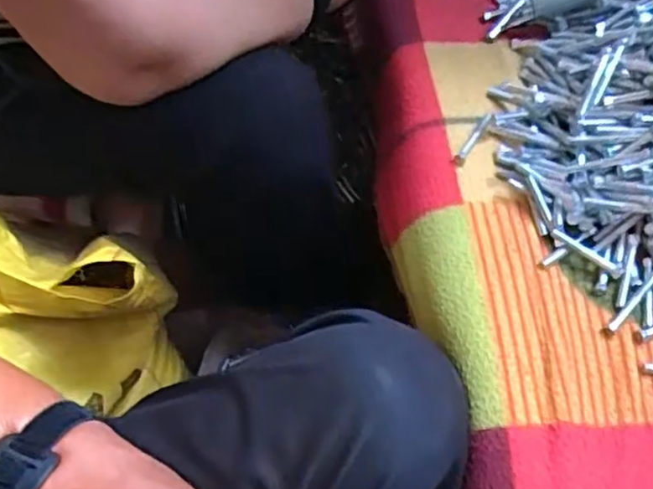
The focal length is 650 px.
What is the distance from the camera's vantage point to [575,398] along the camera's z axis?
0.412 metres

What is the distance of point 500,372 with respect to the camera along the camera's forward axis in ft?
1.367

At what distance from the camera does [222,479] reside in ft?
1.148

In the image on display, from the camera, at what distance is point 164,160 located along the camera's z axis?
0.677 metres

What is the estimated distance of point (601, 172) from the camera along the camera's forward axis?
18.88 inches

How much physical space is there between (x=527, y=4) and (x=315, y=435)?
1.466 feet

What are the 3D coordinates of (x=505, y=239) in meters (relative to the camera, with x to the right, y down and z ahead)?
(0.135, -0.003, 0.482)

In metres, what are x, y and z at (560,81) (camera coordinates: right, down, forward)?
(0.195, -0.134, 0.545)

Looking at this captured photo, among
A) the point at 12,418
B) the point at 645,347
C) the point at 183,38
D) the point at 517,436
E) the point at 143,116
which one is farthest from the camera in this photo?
the point at 143,116

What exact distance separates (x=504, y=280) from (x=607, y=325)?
7.9 cm

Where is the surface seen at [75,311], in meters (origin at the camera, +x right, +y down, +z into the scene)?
(-0.224, 0.062, 0.589)

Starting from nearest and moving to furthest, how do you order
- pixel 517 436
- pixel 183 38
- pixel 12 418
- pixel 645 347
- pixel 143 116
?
pixel 12 418 → pixel 517 436 → pixel 645 347 → pixel 183 38 → pixel 143 116

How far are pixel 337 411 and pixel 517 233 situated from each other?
220 mm

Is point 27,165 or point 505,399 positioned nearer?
point 505,399

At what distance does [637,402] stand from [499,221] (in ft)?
0.536

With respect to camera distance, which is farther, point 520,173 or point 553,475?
point 520,173

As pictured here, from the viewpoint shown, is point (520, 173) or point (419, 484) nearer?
point (419, 484)

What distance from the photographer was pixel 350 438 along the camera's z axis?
34.3 cm

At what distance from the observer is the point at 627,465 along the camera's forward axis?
1.277 ft

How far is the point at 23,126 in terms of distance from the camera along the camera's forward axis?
0.639m

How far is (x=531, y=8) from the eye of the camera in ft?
1.948

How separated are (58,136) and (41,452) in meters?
0.389

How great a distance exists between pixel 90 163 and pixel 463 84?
1.231 ft
